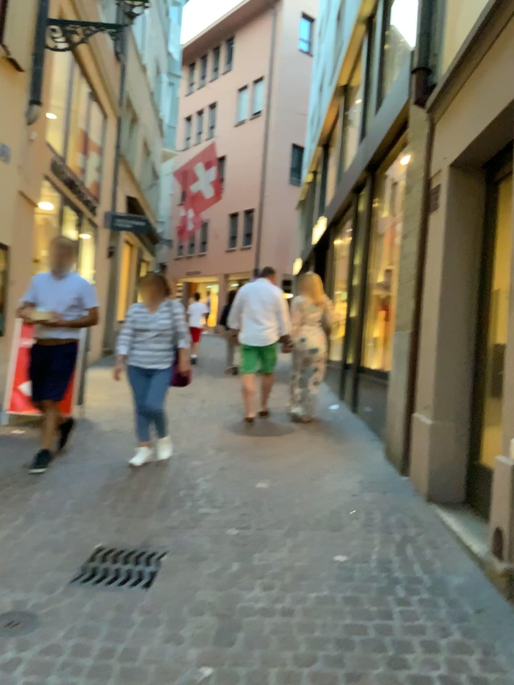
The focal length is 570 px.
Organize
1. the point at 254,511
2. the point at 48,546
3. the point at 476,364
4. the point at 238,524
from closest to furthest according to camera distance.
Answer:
the point at 48,546 → the point at 238,524 → the point at 254,511 → the point at 476,364

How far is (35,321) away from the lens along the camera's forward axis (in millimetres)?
4340

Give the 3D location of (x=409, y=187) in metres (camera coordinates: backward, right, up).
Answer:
(-4.70, 1.26, 1.21)

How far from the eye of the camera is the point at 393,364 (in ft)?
15.8

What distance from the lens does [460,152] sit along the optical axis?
352cm

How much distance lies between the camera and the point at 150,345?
4539 mm

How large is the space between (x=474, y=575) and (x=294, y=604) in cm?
93

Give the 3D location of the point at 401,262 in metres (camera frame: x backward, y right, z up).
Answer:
(-4.73, 1.20, 0.60)

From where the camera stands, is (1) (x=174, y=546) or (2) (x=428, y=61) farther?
(2) (x=428, y=61)

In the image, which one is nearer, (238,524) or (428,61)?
(238,524)

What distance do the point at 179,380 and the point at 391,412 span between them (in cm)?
179

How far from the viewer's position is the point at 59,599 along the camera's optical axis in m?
2.42

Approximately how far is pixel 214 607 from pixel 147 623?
0.29m

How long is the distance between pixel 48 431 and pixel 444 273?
125 inches

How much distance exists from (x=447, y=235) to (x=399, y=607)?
101 inches

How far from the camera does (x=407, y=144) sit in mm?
4879

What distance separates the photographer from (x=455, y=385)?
12.9 ft

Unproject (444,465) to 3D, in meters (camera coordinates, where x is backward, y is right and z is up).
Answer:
(-3.93, 1.29, -0.90)

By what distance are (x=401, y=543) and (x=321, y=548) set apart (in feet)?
1.47

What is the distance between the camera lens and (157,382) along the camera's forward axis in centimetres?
454

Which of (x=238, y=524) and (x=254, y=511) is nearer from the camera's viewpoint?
(x=238, y=524)

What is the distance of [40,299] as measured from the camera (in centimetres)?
434

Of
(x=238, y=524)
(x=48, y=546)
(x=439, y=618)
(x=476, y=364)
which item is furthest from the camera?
(x=476, y=364)
